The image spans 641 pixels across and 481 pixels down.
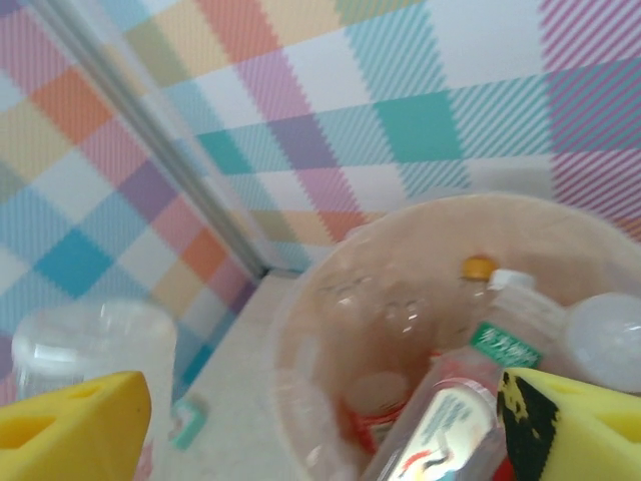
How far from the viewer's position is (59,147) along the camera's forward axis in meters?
0.594

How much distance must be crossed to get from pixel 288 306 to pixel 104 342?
0.184 meters

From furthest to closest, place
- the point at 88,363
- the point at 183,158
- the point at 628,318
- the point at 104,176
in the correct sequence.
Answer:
1. the point at 183,158
2. the point at 104,176
3. the point at 628,318
4. the point at 88,363

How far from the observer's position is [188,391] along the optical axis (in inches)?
28.67

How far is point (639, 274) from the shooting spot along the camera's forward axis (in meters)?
0.232

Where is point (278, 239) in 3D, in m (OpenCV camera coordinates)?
(-0.075, -0.004, 0.801)

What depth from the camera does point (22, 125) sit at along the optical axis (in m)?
0.556

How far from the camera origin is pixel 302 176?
0.612m

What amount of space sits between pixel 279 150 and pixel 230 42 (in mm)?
163

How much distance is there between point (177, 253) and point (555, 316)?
2.200ft

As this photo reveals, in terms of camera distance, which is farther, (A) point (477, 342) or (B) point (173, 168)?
(B) point (173, 168)

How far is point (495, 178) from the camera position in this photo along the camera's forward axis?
449mm

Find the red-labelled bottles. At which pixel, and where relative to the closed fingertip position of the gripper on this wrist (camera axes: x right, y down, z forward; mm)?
(460, 411), offset (82, 63, 132)

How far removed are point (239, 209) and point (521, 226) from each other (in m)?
0.562

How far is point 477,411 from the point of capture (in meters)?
0.223

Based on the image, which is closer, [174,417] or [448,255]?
[448,255]

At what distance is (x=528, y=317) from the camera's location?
238 mm

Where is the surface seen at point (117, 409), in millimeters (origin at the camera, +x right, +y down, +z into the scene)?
(-41, 35, 80)

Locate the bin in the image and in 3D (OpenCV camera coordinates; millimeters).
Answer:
(299, 330), at (-13, 75, 334)
